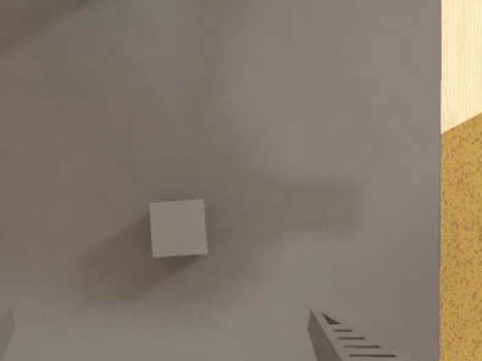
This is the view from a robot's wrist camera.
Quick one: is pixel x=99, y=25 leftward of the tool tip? yes
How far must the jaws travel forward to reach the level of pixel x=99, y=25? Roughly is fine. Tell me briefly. Along where the gripper points, the separation between its tips and pixel x=99, y=25 is 19 cm.
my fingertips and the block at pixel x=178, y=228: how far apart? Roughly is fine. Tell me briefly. The distance separating the block at pixel x=178, y=228 from the fingertips is 10 cm.
